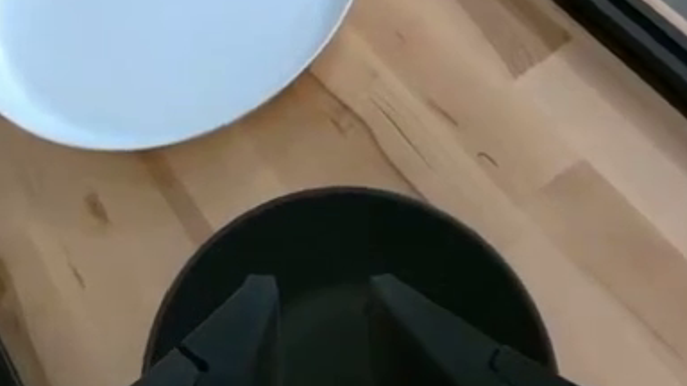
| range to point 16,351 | 29.1 cm |
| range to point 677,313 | 28.3 cm |
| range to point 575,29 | 34.0 cm |
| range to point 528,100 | 32.7 cm |
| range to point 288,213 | 23.7 cm |
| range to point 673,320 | 28.2 cm |
